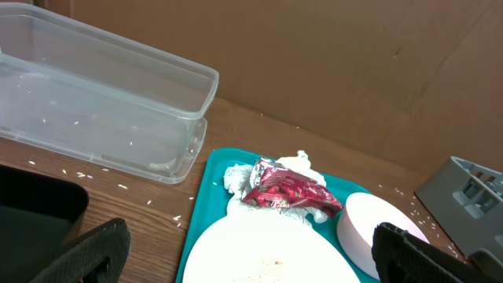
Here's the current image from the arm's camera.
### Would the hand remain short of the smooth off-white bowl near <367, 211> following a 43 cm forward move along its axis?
No.

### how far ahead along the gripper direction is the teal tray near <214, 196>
Approximately 19.6 cm.

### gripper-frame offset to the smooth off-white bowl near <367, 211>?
15.1 cm right, 15.7 cm down, 19.0 cm forward.

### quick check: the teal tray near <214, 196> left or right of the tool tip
Left.

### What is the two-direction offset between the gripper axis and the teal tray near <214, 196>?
5.0 cm left, 13.7 cm down.

